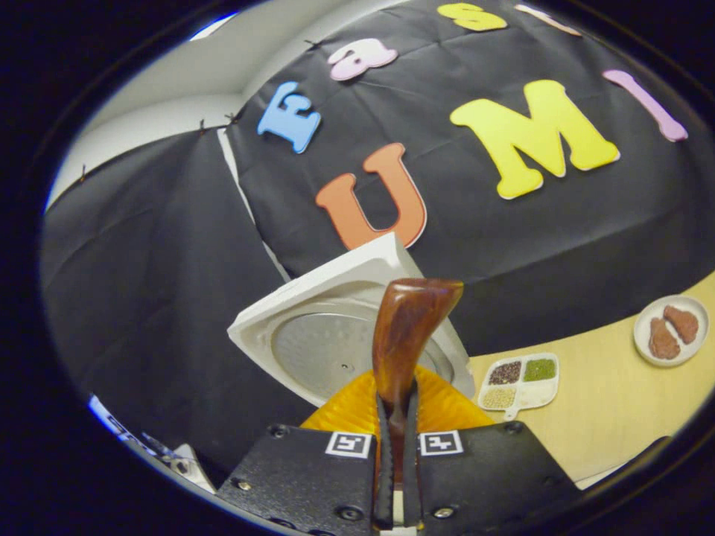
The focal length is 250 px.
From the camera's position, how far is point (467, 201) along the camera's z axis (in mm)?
491

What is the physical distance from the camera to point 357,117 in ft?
1.815

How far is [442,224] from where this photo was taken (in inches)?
21.07

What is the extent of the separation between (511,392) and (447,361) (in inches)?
14.28

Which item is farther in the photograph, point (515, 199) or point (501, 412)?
point (515, 199)

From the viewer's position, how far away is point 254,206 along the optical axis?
0.804 metres

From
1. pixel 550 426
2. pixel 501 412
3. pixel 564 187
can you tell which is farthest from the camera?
pixel 564 187

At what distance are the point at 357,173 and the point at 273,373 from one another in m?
0.575

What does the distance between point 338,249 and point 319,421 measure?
2.115 ft

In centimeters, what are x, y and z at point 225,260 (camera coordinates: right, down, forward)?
(-44.4, -3.2, 71.1)

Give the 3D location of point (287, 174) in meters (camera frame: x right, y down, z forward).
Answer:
(-0.240, -0.348, 0.717)

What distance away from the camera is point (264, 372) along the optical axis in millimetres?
664

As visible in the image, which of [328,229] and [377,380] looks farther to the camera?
[328,229]

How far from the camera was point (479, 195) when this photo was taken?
1.547ft

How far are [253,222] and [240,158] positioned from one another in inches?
12.86

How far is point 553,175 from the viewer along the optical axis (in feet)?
1.170

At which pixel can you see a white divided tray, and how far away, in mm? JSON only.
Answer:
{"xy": [521, 381], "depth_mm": 344}

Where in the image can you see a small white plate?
[670,330]

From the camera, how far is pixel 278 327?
194mm
